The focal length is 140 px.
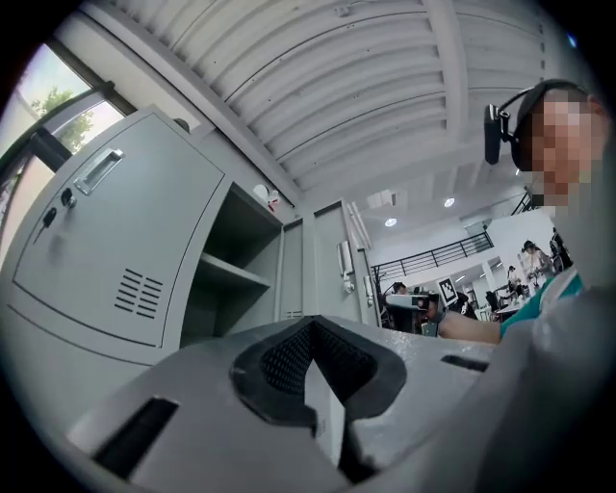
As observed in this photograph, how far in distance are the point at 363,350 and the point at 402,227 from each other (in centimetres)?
677.4

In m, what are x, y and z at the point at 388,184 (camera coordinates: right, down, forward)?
(0.808, -0.631, 1.321)

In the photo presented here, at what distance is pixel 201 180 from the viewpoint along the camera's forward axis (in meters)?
0.287

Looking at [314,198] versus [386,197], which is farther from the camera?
[386,197]

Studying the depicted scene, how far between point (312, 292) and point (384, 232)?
6420 millimetres

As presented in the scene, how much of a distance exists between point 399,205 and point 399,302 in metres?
5.460

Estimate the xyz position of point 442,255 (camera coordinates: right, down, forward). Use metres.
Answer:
(5.506, 0.406, 4.796)

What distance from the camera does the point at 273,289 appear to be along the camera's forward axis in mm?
453

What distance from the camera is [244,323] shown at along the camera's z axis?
468 millimetres

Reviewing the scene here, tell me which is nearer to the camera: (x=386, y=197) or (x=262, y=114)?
(x=262, y=114)

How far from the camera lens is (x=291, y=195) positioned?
1.549 meters

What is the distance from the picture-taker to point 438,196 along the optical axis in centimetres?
401.7

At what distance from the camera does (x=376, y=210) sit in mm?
4909

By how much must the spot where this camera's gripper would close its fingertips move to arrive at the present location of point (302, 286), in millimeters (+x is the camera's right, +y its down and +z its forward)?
(-27, 64, 301)

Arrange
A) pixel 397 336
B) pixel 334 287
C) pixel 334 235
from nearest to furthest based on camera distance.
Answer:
1. pixel 397 336
2. pixel 334 287
3. pixel 334 235

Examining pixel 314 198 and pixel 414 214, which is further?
pixel 414 214

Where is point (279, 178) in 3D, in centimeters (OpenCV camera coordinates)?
(-29.3, -66.3, 134.1)

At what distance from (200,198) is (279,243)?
308mm

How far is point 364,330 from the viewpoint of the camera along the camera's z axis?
3.21 inches

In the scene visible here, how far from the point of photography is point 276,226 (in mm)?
563

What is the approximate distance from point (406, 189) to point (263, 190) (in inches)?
196.33

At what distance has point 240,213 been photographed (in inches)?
19.15

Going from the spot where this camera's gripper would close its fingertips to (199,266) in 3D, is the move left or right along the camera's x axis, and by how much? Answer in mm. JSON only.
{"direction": "left", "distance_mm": 294}

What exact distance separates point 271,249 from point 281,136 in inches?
47.38

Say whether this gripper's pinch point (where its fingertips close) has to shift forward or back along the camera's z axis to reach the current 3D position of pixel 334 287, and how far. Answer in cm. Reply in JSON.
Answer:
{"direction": "forward", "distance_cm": 24.2}

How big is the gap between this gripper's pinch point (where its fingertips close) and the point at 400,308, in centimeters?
26.4

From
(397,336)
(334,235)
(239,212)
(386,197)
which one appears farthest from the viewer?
(386,197)
